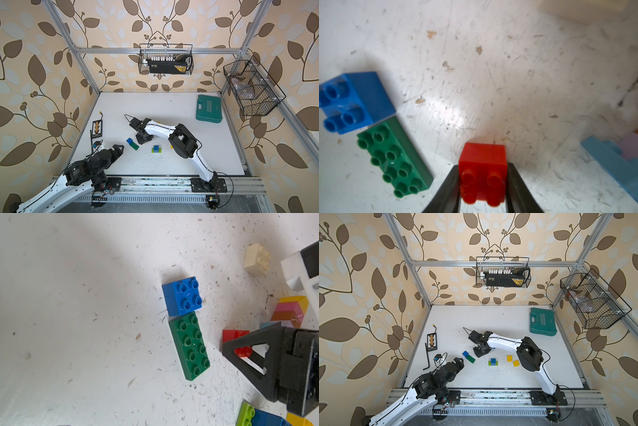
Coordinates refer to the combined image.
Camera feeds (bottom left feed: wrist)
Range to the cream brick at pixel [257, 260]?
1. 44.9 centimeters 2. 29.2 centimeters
2
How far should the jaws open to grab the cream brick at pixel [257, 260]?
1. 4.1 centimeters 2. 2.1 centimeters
1
